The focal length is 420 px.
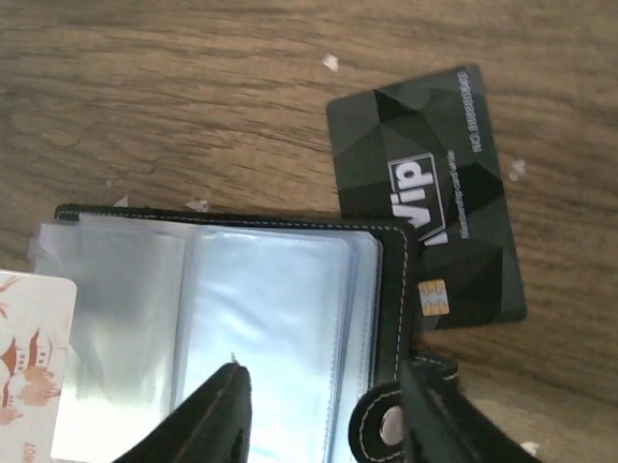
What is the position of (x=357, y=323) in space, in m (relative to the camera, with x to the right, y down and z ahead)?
(0.015, 0.029, 0.130)

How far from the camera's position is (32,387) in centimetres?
11.4

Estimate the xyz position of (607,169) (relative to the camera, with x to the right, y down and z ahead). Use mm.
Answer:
(90, -19, 123)

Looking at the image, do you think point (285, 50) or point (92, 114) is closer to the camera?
point (285, 50)

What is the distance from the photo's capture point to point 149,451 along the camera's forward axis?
5.8cm

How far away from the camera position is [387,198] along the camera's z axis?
5.64 inches

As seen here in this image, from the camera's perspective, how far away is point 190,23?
17.9cm

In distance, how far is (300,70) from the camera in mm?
159

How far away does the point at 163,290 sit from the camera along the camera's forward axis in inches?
6.18

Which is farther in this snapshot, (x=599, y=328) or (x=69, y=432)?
(x=69, y=432)

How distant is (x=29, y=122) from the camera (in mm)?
205

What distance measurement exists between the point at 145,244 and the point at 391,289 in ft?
0.308

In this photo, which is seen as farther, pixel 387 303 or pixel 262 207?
pixel 262 207

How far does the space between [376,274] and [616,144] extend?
3.23 inches

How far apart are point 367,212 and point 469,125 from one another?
4.4 cm

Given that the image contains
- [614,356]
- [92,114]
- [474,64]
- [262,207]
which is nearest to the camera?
[614,356]

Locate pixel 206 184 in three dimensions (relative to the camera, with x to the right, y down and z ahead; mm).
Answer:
(-41, -19, 169)

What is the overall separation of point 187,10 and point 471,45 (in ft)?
0.389

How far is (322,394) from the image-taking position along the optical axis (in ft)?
0.431

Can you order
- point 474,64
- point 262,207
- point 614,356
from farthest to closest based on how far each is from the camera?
point 262,207 > point 474,64 > point 614,356

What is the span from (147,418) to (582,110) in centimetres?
18.2

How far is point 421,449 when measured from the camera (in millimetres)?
78

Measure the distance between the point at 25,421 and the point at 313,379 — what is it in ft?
0.267
